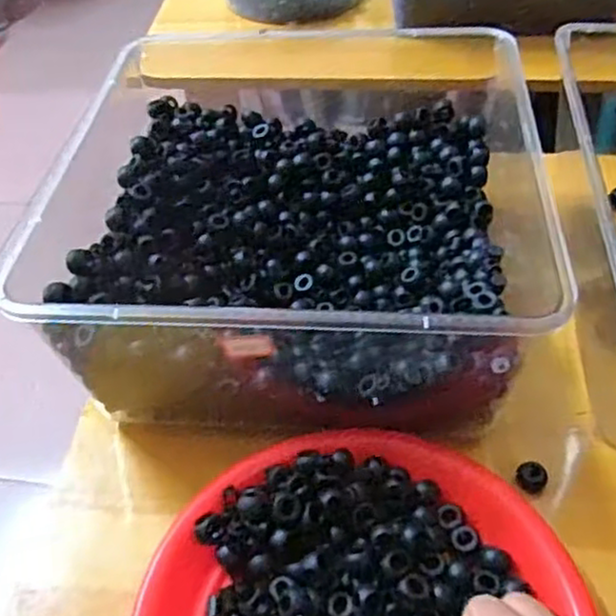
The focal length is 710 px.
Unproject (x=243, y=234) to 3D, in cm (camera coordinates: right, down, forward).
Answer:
(-4.9, -5.6, 54.3)

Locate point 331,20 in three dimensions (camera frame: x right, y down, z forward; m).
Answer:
(0.030, -0.358, 0.873)

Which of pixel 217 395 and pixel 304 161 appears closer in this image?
pixel 217 395

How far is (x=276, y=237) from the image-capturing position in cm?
54.6

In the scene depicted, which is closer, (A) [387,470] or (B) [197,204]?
(A) [387,470]

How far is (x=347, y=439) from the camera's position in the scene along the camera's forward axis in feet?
1.466

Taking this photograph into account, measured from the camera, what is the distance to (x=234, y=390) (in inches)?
17.20

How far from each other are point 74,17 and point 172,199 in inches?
71.47

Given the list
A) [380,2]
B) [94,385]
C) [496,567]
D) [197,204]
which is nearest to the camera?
[496,567]

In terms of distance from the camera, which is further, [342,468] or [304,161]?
[304,161]

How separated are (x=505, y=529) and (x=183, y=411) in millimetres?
207

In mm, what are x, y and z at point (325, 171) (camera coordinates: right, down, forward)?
(14, -111, 575)

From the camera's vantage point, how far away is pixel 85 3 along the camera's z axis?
2102 millimetres

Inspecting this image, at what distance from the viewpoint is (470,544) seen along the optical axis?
1.336 feet

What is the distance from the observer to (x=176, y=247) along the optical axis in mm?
506

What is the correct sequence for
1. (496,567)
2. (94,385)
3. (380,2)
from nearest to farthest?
1. (496,567)
2. (94,385)
3. (380,2)

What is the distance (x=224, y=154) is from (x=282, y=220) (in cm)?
7.1

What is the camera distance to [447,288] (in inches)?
18.72

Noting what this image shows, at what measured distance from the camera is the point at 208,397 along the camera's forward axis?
17.67 inches

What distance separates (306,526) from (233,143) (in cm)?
31.4

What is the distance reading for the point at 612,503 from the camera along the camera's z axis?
1.428ft

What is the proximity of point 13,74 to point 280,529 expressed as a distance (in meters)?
1.892

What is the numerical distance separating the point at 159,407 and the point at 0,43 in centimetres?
192.4
